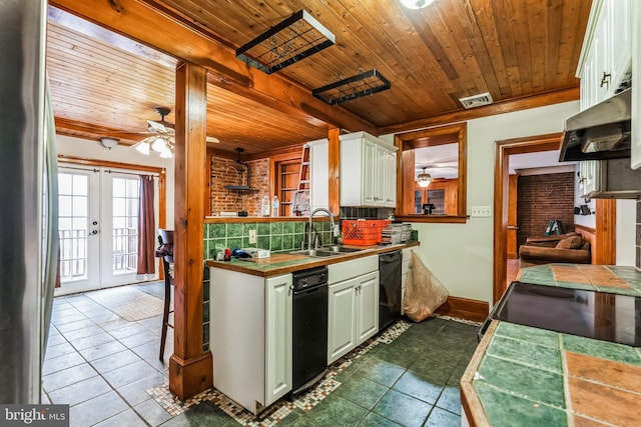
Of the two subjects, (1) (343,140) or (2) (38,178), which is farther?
(1) (343,140)

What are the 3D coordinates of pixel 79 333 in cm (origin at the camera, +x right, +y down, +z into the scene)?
(-239, 119, 290)

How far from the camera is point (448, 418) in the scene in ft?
5.58

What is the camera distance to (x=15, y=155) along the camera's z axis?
1.29ft

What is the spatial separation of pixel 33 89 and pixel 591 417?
40.2 inches

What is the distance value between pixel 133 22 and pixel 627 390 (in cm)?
246

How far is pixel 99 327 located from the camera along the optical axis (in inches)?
121

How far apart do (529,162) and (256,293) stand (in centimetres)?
796

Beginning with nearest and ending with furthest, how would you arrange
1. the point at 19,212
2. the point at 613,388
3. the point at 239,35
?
the point at 19,212, the point at 613,388, the point at 239,35

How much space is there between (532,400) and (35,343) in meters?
0.84

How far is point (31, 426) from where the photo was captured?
17.3 inches

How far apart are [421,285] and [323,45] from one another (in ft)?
8.97

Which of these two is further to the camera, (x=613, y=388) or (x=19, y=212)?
(x=613, y=388)

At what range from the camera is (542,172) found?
820 cm

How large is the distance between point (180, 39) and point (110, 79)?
144cm

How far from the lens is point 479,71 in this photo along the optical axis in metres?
2.54

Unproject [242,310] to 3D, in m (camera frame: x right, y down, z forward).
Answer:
(-0.48, 0.61, 1.82)

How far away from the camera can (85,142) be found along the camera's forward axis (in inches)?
176

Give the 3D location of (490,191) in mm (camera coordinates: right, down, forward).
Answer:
(1893, -246, 3264)

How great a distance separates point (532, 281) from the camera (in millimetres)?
1610

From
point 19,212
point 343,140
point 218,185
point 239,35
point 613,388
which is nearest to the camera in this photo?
point 19,212

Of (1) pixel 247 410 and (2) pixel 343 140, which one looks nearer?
(1) pixel 247 410

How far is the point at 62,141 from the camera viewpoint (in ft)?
13.9
